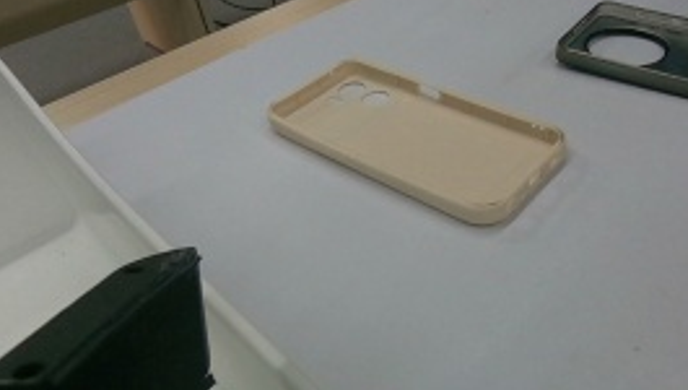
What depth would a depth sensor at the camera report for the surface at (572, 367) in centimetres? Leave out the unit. 19.8
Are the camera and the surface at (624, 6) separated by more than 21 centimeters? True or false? True.
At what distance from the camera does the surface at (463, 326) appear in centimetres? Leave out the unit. 22.2
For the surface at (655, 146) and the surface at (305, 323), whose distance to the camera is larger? surface at (655, 146)
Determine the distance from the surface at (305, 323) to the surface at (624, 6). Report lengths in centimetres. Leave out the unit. 33.5
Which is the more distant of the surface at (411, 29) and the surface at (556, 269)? surface at (411, 29)
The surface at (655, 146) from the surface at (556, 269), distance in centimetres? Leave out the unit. 10.9
